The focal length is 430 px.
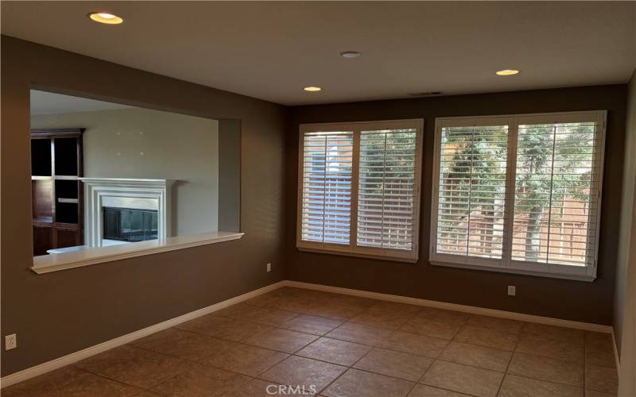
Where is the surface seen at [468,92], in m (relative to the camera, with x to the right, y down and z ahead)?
(1.60, -1.13, 4.60)

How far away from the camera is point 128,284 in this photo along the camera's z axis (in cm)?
381

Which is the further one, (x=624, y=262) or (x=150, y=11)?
(x=624, y=262)

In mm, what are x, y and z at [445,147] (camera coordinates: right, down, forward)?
(1422, -572, 4828)

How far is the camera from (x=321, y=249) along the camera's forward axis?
562cm

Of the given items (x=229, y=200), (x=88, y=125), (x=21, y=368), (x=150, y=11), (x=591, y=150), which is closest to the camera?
(x=150, y=11)

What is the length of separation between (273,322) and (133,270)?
1440 mm

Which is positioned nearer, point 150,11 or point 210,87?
point 150,11

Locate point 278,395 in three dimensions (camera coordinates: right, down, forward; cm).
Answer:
(-27, 134, 296)

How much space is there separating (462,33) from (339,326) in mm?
2908

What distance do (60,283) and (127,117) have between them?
158 inches

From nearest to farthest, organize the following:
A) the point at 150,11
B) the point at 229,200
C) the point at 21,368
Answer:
the point at 150,11, the point at 21,368, the point at 229,200

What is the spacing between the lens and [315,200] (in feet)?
18.5

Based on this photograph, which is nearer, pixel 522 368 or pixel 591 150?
pixel 522 368

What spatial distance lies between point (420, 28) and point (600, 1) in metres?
0.91

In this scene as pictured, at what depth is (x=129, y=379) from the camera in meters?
3.13

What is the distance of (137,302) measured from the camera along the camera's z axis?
153 inches

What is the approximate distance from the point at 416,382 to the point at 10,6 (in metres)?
3.48

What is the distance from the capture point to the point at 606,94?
4113 millimetres

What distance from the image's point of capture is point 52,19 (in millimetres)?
2555

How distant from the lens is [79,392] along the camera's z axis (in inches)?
115

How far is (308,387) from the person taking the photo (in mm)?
3084

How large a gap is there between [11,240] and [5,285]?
31 centimetres
